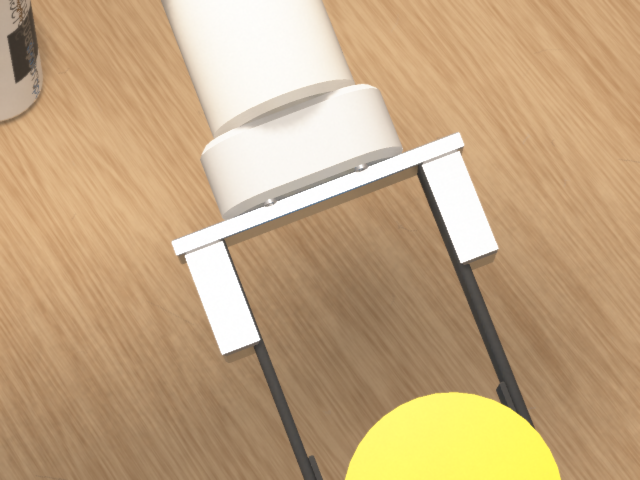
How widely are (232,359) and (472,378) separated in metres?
0.332

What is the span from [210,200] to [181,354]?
3.59 inches

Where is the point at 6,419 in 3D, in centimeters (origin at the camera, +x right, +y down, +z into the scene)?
(-15.0, 8.6, 113.2)

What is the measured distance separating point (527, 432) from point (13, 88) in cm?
54.0

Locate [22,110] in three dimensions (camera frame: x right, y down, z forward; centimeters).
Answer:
(-15.4, -6.7, 122.4)

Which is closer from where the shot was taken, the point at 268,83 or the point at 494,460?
the point at 494,460

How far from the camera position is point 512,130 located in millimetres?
1225

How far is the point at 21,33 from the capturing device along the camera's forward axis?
3.869ft

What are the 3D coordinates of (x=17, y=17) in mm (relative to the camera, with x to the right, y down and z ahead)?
(-149, -110, 1167)

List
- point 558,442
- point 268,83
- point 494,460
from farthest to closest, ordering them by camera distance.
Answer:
point 558,442, point 268,83, point 494,460

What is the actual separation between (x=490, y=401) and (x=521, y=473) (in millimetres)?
24

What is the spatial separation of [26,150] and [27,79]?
3.7cm

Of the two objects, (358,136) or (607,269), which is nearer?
(358,136)

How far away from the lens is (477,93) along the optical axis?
48.74 inches

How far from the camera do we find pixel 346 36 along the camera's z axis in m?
1.258

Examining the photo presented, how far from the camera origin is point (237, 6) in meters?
0.820

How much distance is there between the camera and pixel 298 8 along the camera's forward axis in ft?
2.707

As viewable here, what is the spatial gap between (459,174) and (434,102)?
413mm

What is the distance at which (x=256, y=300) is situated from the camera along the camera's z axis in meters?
1.169

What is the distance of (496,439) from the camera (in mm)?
732

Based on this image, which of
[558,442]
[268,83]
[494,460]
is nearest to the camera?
[494,460]

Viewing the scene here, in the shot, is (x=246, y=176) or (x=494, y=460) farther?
(x=246, y=176)

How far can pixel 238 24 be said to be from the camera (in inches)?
32.25
